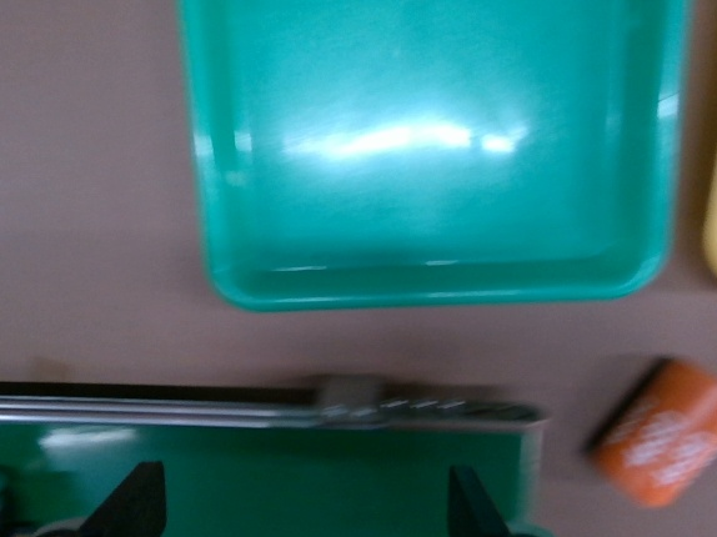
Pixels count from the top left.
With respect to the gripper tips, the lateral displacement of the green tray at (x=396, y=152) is 43 millimetres to the right.
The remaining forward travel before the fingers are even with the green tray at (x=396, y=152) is 129 millimetres.
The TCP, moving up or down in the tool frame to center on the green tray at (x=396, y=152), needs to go 131 millimetres up.
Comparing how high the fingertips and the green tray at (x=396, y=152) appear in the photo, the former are lower.
